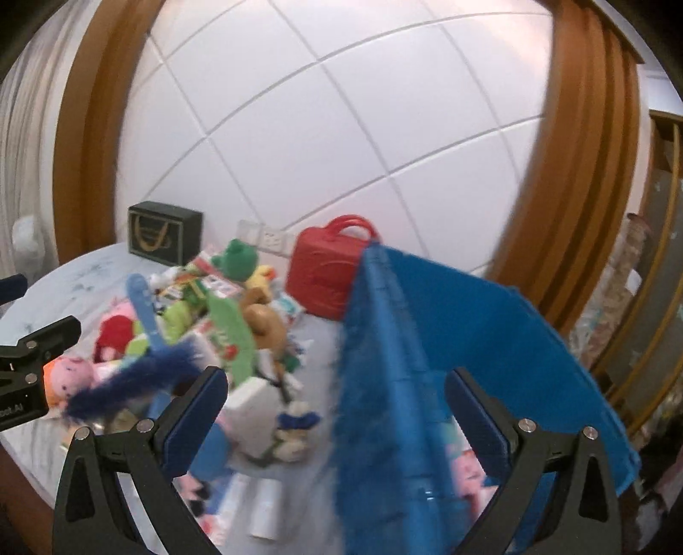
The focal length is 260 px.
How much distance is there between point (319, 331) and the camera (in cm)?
72.1

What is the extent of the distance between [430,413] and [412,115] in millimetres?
776

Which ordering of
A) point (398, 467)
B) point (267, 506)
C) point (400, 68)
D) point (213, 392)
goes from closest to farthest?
point (213, 392) → point (398, 467) → point (267, 506) → point (400, 68)

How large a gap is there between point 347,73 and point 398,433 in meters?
0.891

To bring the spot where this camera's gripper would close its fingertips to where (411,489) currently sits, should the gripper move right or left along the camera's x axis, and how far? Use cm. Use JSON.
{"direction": "right", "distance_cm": 5.0}

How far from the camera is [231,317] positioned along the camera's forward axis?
40.3 centimetres

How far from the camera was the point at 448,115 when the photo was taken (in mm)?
618

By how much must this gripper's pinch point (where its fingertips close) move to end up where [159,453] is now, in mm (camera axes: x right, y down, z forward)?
(-54, 12, -76)

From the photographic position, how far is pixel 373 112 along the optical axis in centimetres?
65.7

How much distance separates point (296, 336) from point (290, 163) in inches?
20.89

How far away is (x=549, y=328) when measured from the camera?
42.2 cm

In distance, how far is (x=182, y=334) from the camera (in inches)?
17.43

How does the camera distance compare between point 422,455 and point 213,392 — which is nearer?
point 213,392

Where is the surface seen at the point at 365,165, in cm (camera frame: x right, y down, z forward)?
(8.2, -37.9, 73.3)

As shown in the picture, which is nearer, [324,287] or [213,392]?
[213,392]

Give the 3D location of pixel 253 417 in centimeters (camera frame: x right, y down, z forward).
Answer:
(-12.3, 18.5, 33.7)

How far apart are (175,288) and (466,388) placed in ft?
2.471

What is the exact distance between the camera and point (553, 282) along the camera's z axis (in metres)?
0.740

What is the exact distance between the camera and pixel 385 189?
752mm

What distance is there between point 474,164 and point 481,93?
253mm

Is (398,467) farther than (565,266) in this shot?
No

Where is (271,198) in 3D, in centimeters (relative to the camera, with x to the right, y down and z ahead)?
(-21.9, -30.1, 81.1)

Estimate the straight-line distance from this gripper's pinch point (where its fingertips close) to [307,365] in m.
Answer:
0.494

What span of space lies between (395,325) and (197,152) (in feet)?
2.822

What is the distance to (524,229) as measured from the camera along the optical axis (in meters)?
0.682

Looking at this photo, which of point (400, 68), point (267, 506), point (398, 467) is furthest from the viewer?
point (400, 68)

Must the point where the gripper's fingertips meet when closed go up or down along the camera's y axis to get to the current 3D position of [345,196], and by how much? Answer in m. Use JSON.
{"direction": "up", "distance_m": 0.328}
